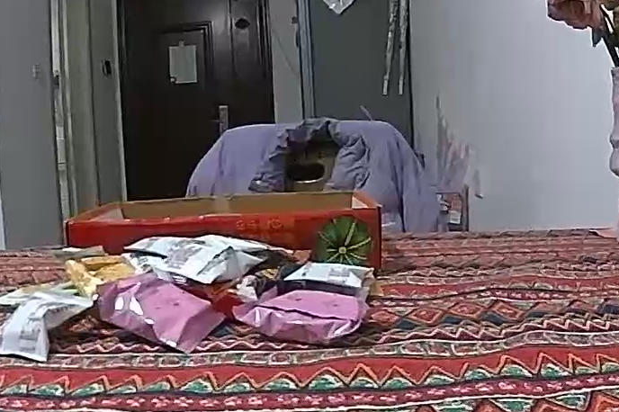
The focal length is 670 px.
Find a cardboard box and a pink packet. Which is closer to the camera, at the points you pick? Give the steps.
Cardboard box: pixel (281, 219), depth: about 65.8 cm
Pink packet: pixel (146, 305), depth: about 48.7 cm
Comparison: 48.7 < 65.8
Closer to the camera: pink packet
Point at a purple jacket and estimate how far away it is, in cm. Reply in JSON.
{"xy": [376, 163], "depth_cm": 148.4}
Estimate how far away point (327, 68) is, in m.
3.20
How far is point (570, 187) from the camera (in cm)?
133.4
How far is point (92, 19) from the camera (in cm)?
438.4
